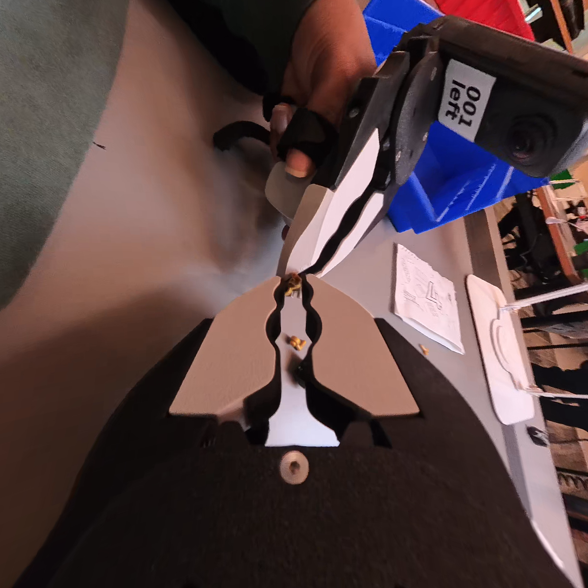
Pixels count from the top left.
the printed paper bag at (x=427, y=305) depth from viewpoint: 30 centimeters
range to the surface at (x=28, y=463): 10 centimeters
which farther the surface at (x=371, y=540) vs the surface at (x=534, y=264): The surface at (x=534, y=264)
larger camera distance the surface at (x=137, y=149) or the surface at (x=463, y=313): The surface at (x=463, y=313)
